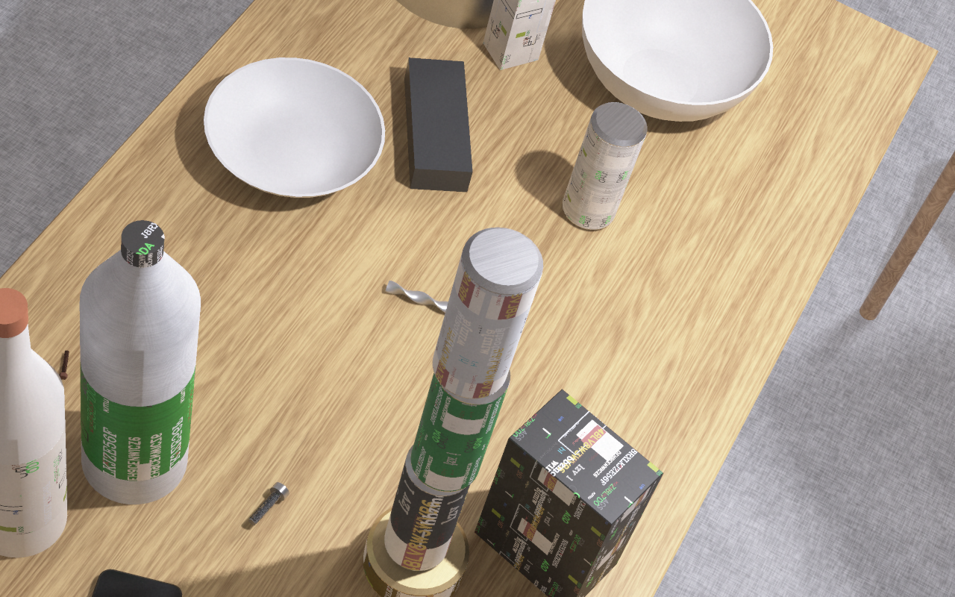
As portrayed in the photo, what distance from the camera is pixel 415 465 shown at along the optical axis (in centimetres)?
134.9

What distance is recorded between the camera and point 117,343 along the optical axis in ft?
4.28

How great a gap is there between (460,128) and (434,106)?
1.42 inches

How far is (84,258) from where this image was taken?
5.332ft

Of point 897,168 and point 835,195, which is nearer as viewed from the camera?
point 835,195

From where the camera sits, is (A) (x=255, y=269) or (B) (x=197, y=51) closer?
(A) (x=255, y=269)

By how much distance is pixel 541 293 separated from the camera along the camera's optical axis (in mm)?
1691

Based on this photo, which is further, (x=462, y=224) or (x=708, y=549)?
(x=708, y=549)

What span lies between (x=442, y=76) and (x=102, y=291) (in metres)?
0.58

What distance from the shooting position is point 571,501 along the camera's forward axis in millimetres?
1395

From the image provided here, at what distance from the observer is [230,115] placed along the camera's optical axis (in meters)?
1.73

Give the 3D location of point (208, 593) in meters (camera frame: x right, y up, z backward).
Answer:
(-0.218, -0.239, -1.459)

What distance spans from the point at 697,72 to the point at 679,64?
0.068 feet

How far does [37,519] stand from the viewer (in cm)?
140.7

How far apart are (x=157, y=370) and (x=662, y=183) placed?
2.121 feet

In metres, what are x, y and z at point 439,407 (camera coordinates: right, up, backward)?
(-0.027, -0.077, -1.272)

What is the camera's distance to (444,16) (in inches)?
73.13
